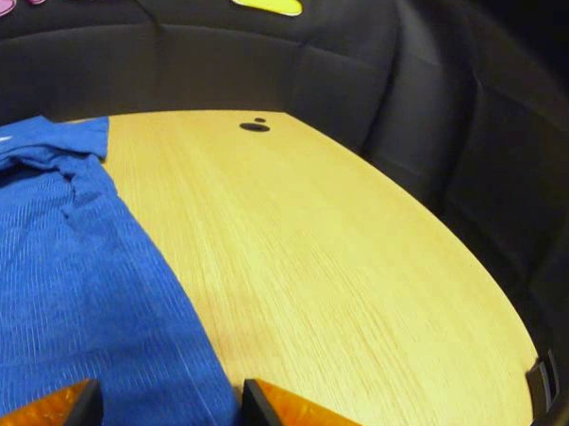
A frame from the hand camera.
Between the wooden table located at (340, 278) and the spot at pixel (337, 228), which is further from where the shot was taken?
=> The spot at pixel (337, 228).
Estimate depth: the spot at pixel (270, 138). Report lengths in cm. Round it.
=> ~51 centimeters.
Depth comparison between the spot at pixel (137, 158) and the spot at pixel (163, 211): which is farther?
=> The spot at pixel (137, 158).
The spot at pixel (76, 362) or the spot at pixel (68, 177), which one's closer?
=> The spot at pixel (76, 362).
